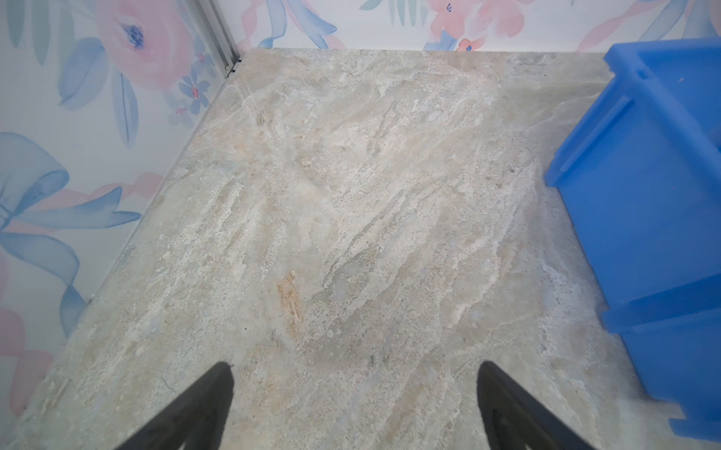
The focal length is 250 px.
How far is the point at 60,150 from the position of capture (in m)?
0.26

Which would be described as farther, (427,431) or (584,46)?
(584,46)

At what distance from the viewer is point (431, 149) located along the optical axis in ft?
1.01

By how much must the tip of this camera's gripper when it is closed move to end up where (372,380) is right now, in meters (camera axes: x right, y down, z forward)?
(0.014, 0.061, 0.107)

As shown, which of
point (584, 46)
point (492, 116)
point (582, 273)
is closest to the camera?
point (582, 273)

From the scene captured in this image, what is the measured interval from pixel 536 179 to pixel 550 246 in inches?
3.00

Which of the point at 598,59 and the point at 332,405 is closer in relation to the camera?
the point at 332,405

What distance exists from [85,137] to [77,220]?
87 mm

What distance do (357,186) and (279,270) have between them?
121 millimetres

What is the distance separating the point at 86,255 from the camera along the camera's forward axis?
287mm

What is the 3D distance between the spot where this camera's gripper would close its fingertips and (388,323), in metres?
0.13

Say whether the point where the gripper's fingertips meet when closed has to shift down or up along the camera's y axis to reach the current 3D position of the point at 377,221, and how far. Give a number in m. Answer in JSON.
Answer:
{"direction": "up", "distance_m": 0.059}

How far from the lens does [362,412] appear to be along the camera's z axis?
0.629ft

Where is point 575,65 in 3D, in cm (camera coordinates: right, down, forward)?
(31.2, -21.9, 35.9)

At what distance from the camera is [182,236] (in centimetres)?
27.8

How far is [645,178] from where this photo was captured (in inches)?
6.78

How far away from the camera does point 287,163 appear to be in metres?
0.32

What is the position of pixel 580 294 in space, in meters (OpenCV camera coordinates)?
(0.194, 0.053, 0.217)

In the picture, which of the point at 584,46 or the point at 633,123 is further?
the point at 584,46

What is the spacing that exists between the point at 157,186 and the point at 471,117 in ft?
1.46

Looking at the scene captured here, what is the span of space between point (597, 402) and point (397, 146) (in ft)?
0.92

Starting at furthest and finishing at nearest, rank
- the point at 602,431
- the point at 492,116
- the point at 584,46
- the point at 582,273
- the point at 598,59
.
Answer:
the point at 584,46
the point at 598,59
the point at 492,116
the point at 582,273
the point at 602,431

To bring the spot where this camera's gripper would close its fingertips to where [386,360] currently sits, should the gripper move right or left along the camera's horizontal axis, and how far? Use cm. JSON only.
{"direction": "right", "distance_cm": 2.6}

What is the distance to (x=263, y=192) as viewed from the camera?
11.67 inches

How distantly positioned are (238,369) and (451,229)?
228mm

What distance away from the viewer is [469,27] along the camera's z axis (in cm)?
39.3

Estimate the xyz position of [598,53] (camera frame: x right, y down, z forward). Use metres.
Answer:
(0.353, -0.240, 0.367)
